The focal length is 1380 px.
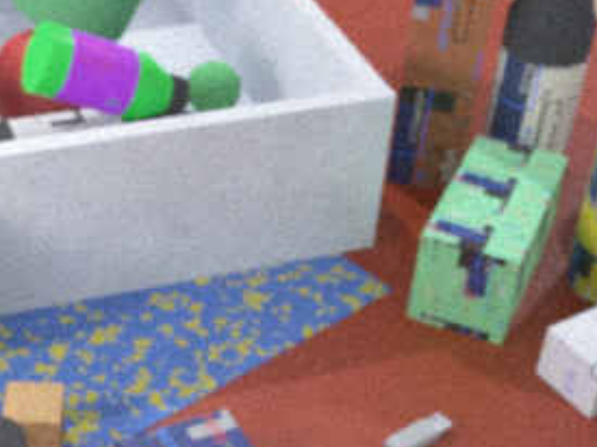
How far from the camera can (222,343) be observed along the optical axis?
2.816ft

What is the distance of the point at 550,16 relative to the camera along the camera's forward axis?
36.53 inches

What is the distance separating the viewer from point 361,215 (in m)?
0.934

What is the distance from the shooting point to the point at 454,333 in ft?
2.920

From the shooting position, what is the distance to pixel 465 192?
90.0 cm

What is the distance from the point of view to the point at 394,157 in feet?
3.311
